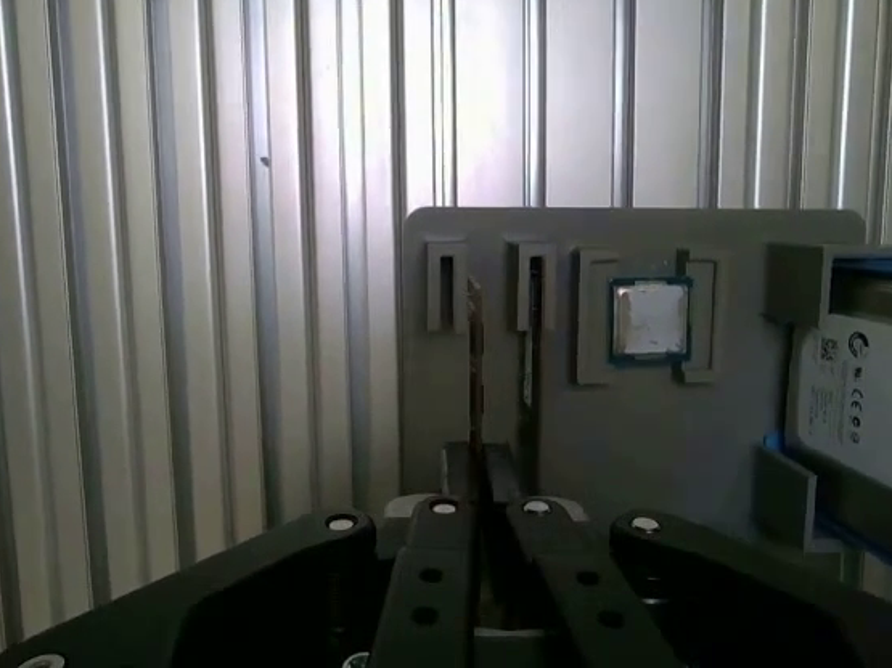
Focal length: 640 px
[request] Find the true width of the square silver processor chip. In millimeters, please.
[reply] 32 millimeters
